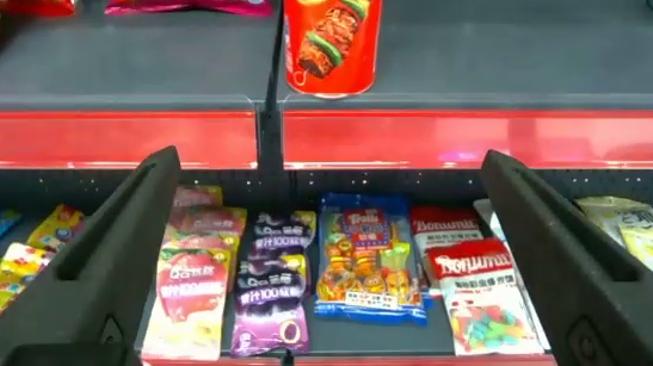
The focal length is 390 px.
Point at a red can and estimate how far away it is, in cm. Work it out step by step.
Pixel: (333, 24)
Edge pixels: (287, 28), (379, 28)
Size in the image = 379 - 287 = 92 px
Actual size ≈ 5.8 cm
Distance = focal length · actual size / size in the image = 390 · 5.8 / 92 = 24.6 cm
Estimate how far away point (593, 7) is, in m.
0.386
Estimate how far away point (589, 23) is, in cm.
35.3
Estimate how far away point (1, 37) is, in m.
0.355
